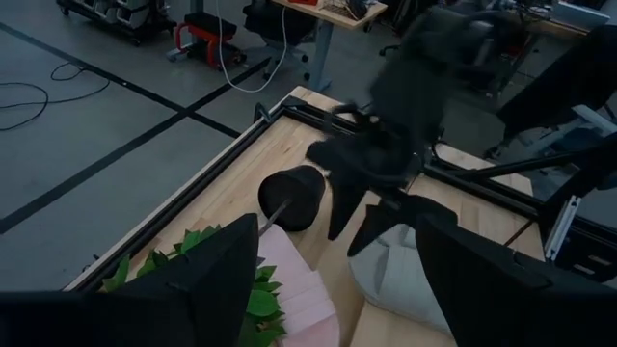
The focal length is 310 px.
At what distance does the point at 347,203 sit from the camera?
0.371 meters

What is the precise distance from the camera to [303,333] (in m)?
0.447

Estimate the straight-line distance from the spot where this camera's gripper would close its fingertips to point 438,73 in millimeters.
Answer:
199

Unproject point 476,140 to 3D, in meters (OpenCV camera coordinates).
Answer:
(1.354, -0.298, 2.536)

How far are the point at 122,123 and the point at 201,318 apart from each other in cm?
230.4

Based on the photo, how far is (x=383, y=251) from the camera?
541 mm

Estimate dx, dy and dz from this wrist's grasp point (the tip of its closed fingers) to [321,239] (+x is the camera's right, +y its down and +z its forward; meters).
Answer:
(0.011, 0.106, 0.511)

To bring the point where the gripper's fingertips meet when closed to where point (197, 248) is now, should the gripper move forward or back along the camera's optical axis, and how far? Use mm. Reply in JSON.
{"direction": "back", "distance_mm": 32}

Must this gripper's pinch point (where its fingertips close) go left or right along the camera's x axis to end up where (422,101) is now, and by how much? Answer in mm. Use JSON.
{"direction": "right", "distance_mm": 83}

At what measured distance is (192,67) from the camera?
2678 millimetres

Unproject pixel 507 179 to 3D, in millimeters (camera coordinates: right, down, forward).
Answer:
(565, 9, 891)

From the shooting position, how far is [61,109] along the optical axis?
197.9 cm

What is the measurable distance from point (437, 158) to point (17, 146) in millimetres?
2137

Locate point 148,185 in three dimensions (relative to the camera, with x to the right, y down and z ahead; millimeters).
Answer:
(-881, 48, 1689)

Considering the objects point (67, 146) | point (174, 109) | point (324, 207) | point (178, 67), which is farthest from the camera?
point (178, 67)

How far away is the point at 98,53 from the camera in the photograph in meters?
2.552

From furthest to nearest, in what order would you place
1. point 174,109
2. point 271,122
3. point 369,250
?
1. point 174,109
2. point 271,122
3. point 369,250

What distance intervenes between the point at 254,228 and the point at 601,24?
9.244 ft

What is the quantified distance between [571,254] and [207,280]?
1004mm

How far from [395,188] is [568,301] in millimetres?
270

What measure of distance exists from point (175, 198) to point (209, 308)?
585 mm

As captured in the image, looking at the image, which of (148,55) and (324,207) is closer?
(324,207)

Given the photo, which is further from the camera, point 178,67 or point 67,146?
point 178,67

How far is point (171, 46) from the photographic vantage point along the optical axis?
286.9 cm

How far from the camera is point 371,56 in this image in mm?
3695

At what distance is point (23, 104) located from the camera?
6.383 ft
